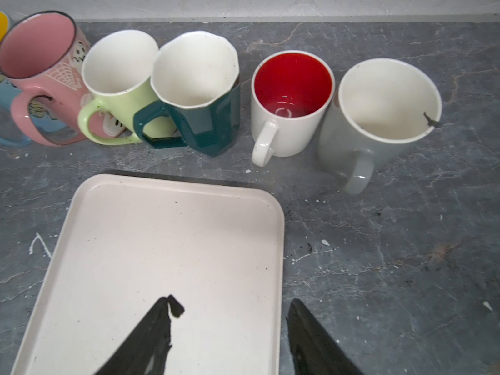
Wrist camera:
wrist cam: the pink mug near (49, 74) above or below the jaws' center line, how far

up by 9 cm

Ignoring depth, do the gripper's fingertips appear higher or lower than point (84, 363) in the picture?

higher

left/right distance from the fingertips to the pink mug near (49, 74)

left by 17 cm

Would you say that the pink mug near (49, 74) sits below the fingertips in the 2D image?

no

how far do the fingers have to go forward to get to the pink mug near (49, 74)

17 cm

